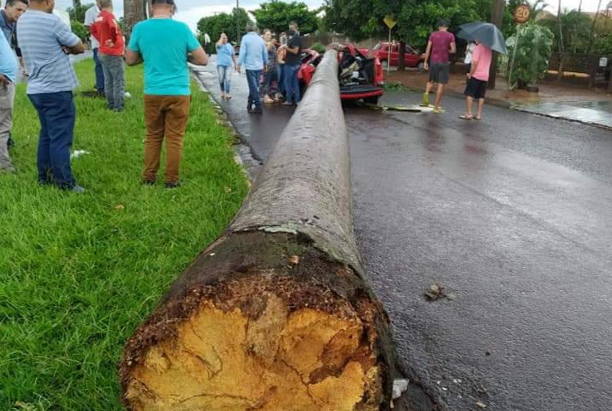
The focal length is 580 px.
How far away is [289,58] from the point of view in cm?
1216

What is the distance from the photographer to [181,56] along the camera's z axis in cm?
527

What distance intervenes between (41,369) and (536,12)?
27925 millimetres

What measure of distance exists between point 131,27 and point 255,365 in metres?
14.1

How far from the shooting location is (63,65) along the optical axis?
503 cm

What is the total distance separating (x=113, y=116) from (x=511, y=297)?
289 inches

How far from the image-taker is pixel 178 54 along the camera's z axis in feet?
17.2

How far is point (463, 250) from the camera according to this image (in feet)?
14.7

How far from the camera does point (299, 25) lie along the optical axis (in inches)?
1833

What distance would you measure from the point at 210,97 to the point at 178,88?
29.7ft

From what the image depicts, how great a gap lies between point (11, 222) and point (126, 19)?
11.6m

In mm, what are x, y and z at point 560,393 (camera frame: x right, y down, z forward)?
(1220, 902, 2715)

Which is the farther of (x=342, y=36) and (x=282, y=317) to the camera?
(x=342, y=36)

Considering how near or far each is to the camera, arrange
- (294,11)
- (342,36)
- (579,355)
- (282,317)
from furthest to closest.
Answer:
(294,11), (342,36), (579,355), (282,317)

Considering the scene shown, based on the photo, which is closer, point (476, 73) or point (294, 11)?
point (476, 73)

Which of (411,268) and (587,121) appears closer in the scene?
(411,268)

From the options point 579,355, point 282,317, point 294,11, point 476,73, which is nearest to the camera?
point 282,317

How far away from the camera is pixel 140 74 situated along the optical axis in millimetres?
18867

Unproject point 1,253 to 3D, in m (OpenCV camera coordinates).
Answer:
(-1.90, 0.30, 3.77)

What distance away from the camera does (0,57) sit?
5.41 m

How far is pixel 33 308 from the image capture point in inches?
124

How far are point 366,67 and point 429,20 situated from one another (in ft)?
30.5

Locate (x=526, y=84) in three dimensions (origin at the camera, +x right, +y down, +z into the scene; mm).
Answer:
(6839, -3752, 17706)
